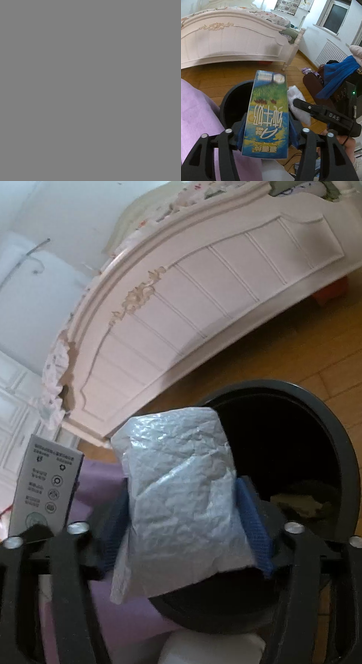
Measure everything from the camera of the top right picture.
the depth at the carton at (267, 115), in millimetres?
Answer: 100 mm
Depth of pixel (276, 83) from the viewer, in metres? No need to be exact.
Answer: 0.13 m
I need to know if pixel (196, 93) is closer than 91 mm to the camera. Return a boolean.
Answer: False
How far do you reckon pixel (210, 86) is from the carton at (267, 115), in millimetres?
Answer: 904 mm
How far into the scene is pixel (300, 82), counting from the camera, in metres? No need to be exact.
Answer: 1.26 m
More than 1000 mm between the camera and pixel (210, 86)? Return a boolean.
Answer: False
